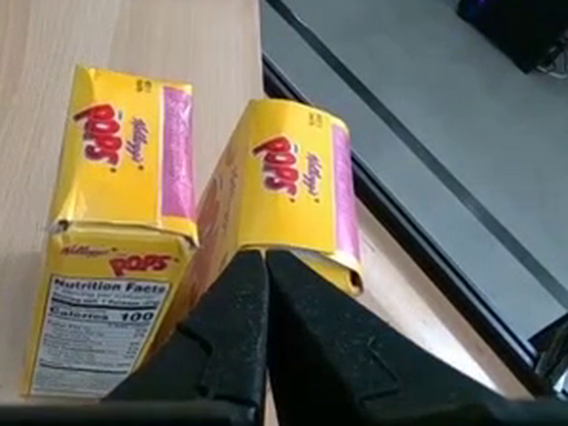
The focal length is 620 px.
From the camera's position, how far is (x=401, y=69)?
254.3cm

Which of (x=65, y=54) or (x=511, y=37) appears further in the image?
(x=511, y=37)

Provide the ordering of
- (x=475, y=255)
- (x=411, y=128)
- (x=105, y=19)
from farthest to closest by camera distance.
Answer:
(x=411, y=128)
(x=475, y=255)
(x=105, y=19)

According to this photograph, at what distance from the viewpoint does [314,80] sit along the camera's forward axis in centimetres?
228.3

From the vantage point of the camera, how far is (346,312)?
0.266 ft

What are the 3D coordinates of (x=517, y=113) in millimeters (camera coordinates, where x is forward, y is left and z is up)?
(2641, -950, 416)

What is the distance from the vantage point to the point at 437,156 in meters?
2.24

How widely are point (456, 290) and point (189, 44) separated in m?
0.33

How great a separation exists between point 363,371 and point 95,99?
148 millimetres

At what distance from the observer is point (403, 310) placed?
55.6 cm

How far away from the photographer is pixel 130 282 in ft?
0.59

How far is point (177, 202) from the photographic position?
177 mm

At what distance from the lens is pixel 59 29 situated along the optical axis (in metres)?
0.39

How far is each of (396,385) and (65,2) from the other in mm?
415

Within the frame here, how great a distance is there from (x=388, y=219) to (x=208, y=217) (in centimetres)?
40.6

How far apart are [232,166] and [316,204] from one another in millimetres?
35

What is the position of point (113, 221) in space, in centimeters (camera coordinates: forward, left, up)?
(16.4, 4.7, -0.2)

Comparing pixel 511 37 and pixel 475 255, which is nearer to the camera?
pixel 475 255

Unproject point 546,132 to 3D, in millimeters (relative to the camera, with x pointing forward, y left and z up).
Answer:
(2618, -1050, 333)

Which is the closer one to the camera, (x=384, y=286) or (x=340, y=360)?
(x=340, y=360)

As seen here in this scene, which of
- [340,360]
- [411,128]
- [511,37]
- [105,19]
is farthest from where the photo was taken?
[511,37]

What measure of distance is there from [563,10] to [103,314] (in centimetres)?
298.4

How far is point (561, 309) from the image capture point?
1.99 meters
